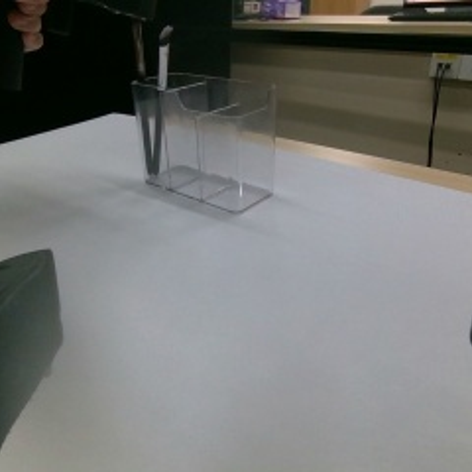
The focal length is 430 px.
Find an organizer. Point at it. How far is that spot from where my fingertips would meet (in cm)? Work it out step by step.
Where the fingertips would meet: at (261, 260), depth ≈ 11.2 cm
Organizer: at (203, 118), depth ≈ 34.9 cm
Ahead = object depth - fingertip depth = 34.9 - 11.2 = 23.7 cm
Right of the fingertips ≈ -2.8 cm
Down from the fingertips ≈ -10.2 cm
Total distance = sqrt(ahead^2 + right^2 + down^2) = sqrt(23.7^2 + (-2.8)^2 + (-10.2)^2) = 26.0 cm
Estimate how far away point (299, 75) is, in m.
1.562
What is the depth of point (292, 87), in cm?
159.8
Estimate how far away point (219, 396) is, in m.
0.207
